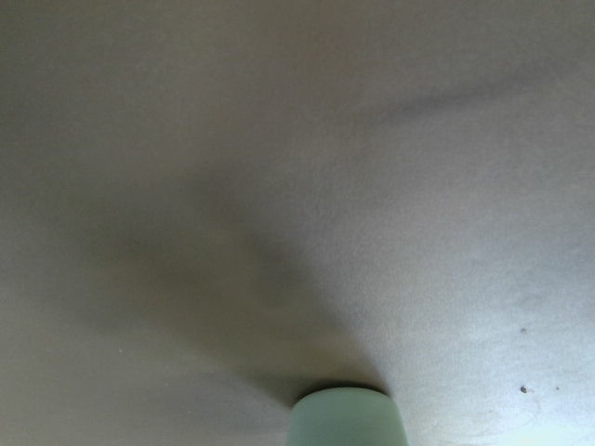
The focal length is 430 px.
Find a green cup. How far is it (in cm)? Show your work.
Position in the image: (341, 415)
Opposite edges: (291, 416), (399, 416)
Apparent span = 399 - 291 = 108 px
Physical span ≈ 5.2 cm
Depth = focal length * physical span / apparent span = 430 * 5.2 / 108 = 20.7 cm
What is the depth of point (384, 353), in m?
0.19
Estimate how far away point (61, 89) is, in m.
0.11
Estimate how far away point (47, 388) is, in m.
0.22
